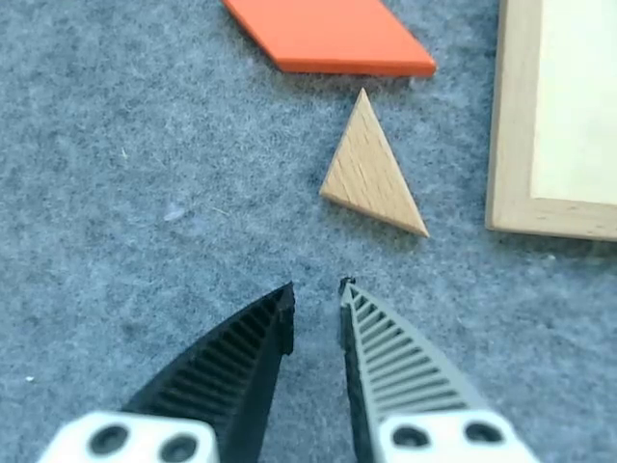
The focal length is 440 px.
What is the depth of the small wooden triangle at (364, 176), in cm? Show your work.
Real span ~ 2.4 cm
Edge pixels: (322, 195), (397, 162)
Apparent span = sqrt((397 - 322)**2 + (195 - 162)**2) = 82 px
Depth = focal length * real span / apparent span = 440 * 2.4 / 82 = 12.9 cm
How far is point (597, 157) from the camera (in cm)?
12.6
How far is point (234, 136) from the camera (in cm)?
14.6
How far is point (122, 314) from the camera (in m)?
0.145
